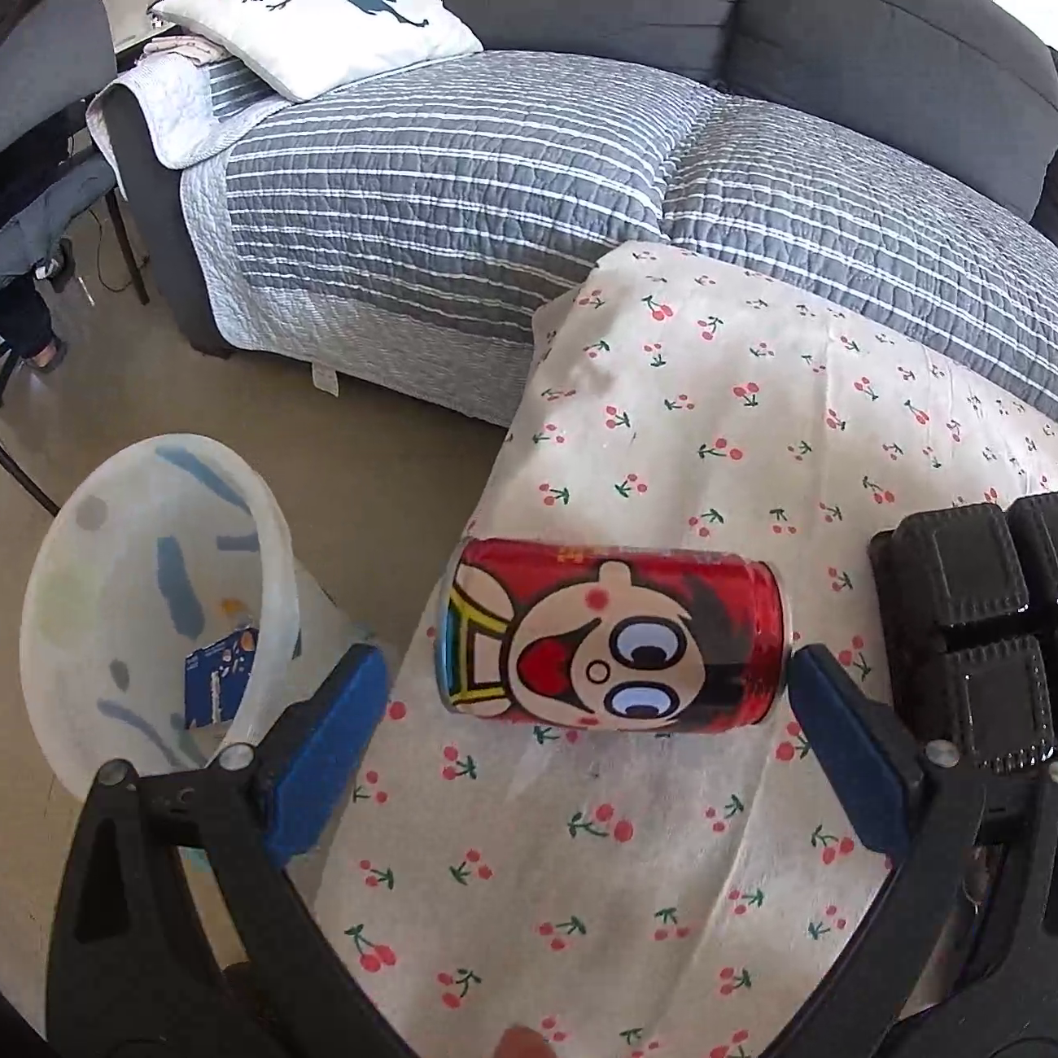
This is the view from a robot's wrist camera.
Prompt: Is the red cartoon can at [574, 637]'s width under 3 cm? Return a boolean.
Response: False

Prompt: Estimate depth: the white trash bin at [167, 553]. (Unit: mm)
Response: 235 mm.

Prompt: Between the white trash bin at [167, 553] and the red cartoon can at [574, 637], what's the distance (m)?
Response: 0.292 m.

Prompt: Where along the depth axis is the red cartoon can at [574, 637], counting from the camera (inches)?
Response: 4.4 in.

